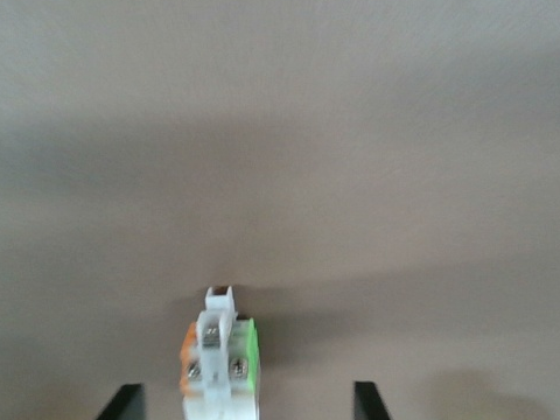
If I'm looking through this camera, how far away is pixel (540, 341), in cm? 21.5 centimetres
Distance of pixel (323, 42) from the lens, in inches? 6.9 inches
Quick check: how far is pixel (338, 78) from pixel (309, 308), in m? 0.103 metres
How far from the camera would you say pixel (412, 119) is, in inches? 7.2 inches
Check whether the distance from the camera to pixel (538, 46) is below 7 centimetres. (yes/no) no
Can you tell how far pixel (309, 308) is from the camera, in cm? 21.0 centimetres
